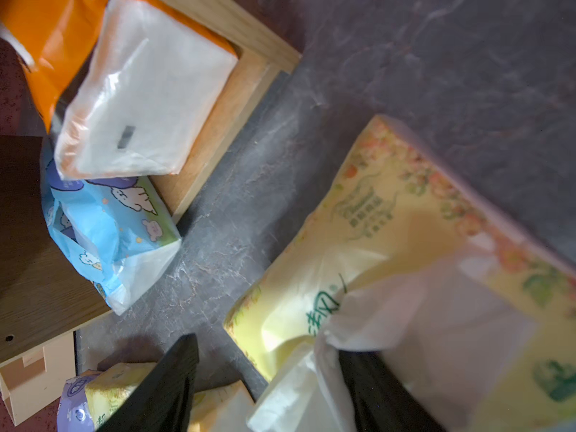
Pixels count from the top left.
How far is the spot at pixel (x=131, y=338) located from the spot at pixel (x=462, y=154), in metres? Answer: 0.387
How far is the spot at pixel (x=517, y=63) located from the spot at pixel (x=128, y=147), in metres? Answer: 0.178
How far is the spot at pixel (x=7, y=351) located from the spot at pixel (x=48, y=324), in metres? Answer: 0.031
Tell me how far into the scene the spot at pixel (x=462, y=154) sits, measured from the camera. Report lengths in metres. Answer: 0.114
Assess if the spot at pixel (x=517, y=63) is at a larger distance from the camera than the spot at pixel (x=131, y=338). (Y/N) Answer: N
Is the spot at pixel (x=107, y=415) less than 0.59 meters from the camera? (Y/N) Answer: Y
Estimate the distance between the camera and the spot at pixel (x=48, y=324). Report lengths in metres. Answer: 0.223
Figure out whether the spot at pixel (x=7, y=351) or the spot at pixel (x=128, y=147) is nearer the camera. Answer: spot at pixel (x=128, y=147)
